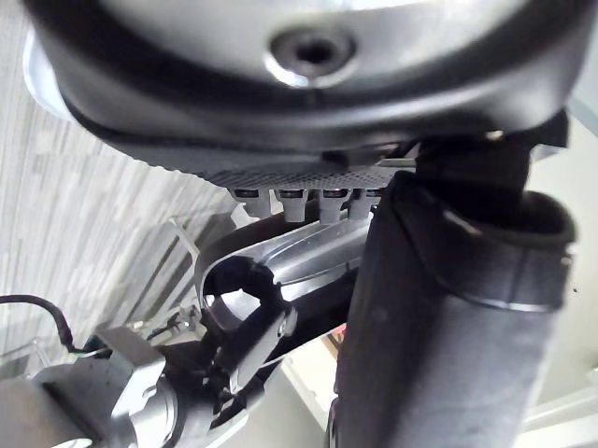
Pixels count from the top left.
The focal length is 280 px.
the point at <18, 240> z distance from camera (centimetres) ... 102.0
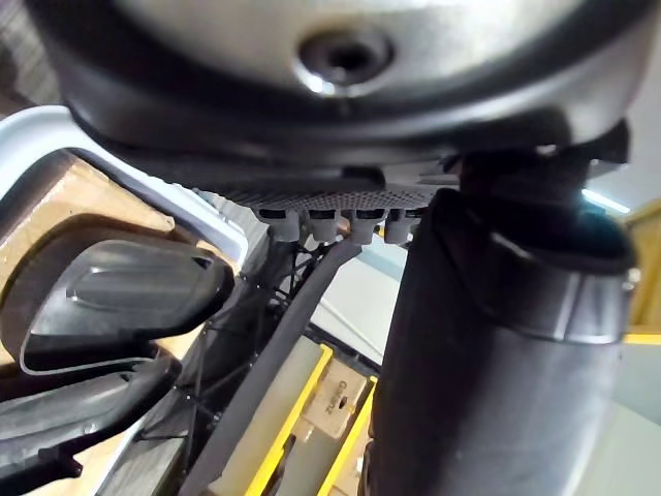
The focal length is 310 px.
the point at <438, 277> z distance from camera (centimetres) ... 5.6
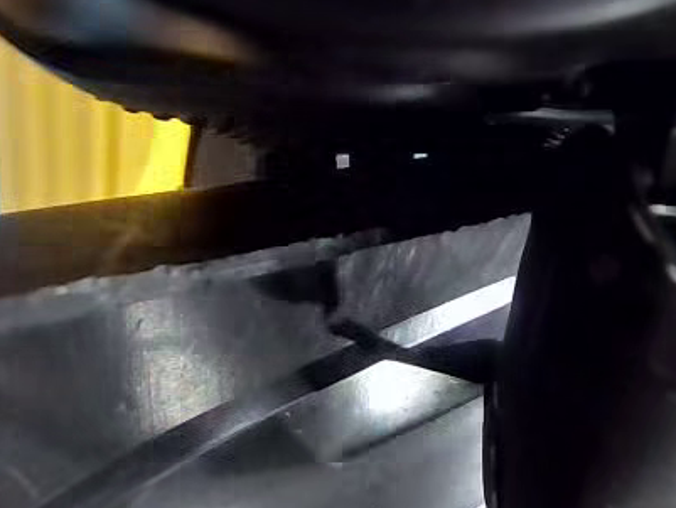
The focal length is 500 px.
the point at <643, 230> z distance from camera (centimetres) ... 4.6
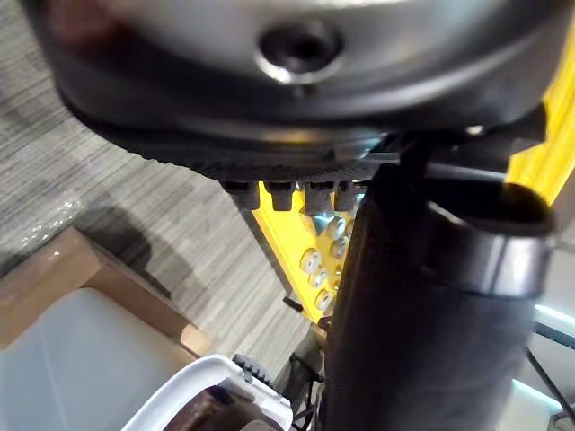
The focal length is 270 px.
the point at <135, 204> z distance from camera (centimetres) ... 69.6
